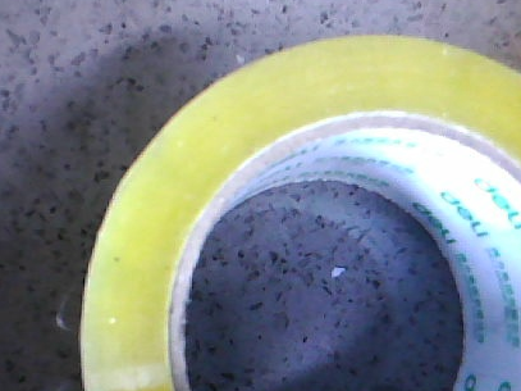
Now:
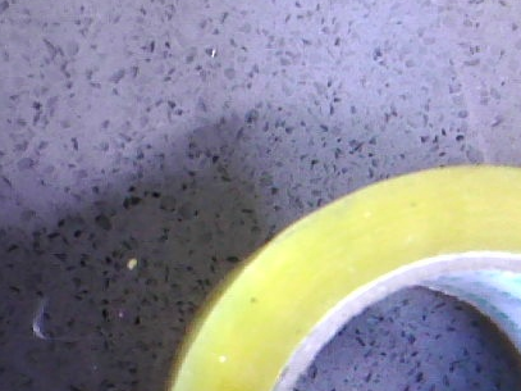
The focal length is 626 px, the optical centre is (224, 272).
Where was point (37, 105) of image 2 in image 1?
[6, 93]
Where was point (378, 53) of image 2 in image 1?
[325, 15]
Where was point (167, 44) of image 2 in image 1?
[122, 24]
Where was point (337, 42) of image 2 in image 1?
[285, 9]
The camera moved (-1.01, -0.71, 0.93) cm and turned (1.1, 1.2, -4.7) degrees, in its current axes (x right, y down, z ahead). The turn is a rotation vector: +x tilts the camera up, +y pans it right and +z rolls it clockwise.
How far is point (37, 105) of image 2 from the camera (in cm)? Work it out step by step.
Match in image 1: (6, 93)
Lens distortion: small
Corrected for the turn = (6, 93) rotated by (-1.1, -1.2, 4.7) degrees = (7, 87)
Parallax in x = 7 - 37 = -30 px
Pixels from centre = 7 - 224 = -217 px
Depth = (focal length * move right - pixels from centre * move ahead) / parallax = (626 * (-1.01) - (-217) * 0.93) / (-30) = (-632.26 - (-201.81)) / (-30) = -430.45 / (-30) = 14.3 cm
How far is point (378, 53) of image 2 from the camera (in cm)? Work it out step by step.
Match in image 1: (325, 15)
Lens distortion: small
Corrected for the turn = (325, 15) rotated by (-1.1, -1.2, 4.7) degrees = (331, 38)
Parallax in x = 331 - 378 = -47 px
Pixels from centre = 331 - 224 = 107 px
Depth = (focal length * move right - pixels from centre * move ahead) / parallax = (626 * (-1.01) - 107 * 0.93) / (-47) = (-632.26 - 99.51) / (-47) = -731.77 / (-47) = 15.6 cm
